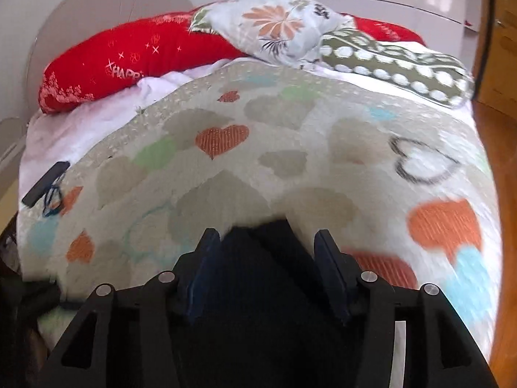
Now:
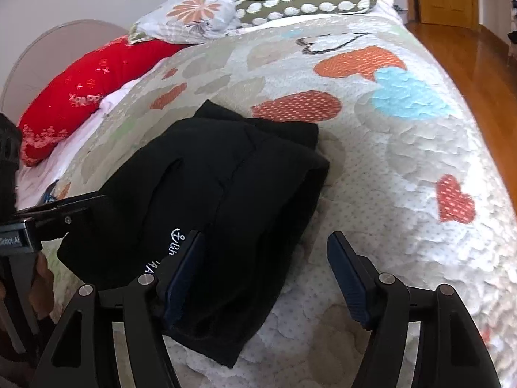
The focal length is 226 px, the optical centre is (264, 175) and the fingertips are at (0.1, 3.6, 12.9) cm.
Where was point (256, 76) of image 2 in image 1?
[341, 190]
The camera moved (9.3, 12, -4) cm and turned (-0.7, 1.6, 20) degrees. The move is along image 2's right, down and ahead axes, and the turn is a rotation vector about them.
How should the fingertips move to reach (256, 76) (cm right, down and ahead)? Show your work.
In image 1: (341, 190)
Lens distortion: too large to triangulate
Estimated depth ≈ 29.8 cm
Right of the camera ≈ -1.2 cm
Down from the camera ≈ -14.1 cm
From the fingertips = (right, down, depth) - fingertips = (-1.2, -14.1, 29.8) - (0.1, 3.6, 12.9) = (-1.3, -17.7, 16.9) cm
Between the fingers? no
